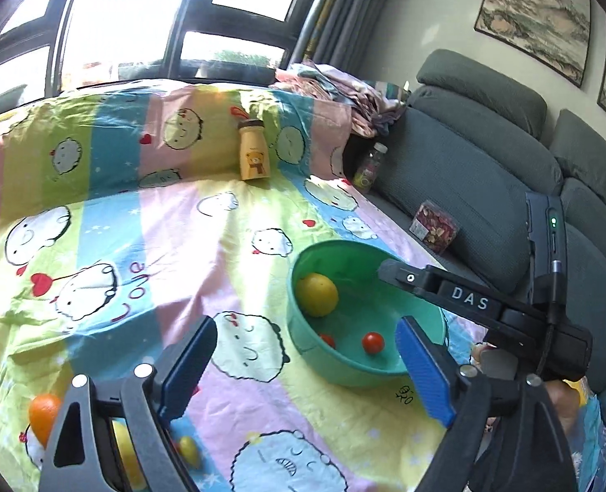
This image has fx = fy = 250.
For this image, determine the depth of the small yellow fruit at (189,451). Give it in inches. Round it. 6 inches
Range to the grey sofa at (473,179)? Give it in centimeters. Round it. 60 centimeters
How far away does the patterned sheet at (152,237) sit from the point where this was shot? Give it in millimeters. 328 millimeters
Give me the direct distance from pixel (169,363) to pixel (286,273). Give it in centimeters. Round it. 29 centimeters
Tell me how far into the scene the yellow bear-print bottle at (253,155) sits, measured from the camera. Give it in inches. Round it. 20 inches
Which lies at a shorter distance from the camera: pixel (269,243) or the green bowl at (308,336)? The green bowl at (308,336)
